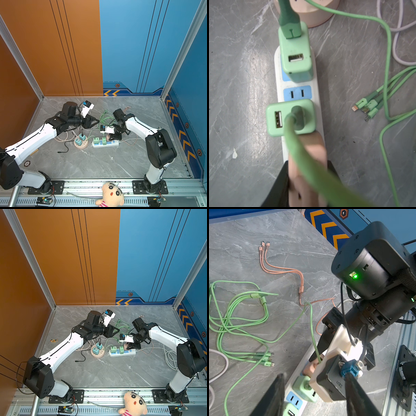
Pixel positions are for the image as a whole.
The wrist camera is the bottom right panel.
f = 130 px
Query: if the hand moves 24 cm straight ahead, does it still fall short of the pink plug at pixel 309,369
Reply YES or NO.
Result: NO
